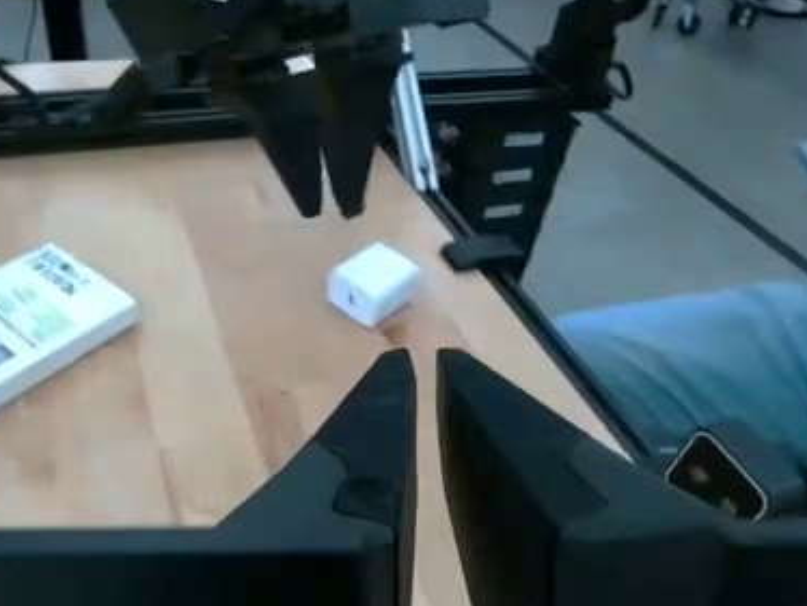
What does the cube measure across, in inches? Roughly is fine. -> 2
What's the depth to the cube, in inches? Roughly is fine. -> 16
